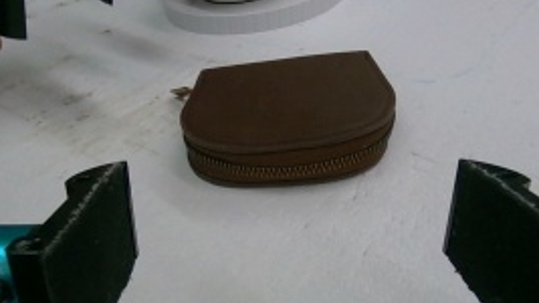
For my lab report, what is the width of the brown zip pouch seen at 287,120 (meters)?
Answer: 0.099 meters
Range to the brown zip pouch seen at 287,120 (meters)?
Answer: 0.205 meters
